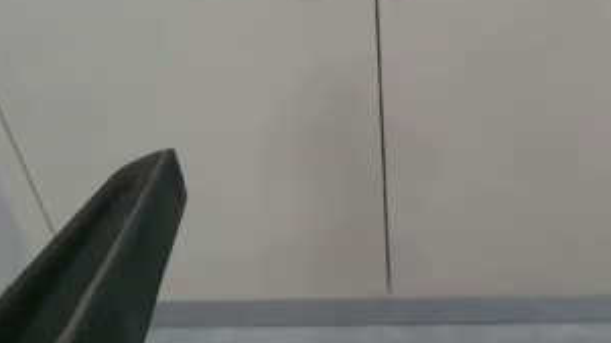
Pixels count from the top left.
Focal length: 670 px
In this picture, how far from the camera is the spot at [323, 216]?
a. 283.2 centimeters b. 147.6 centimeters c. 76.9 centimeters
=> c. 76.9 centimeters
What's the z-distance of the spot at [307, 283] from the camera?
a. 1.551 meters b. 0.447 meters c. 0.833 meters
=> c. 0.833 meters
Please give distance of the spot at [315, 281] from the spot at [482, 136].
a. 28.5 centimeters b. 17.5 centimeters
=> a. 28.5 centimeters
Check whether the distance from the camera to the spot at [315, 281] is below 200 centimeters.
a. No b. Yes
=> b. Yes
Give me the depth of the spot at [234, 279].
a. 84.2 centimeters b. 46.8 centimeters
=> a. 84.2 centimeters
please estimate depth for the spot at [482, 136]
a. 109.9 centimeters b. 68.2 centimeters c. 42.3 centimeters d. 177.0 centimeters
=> b. 68.2 centimeters
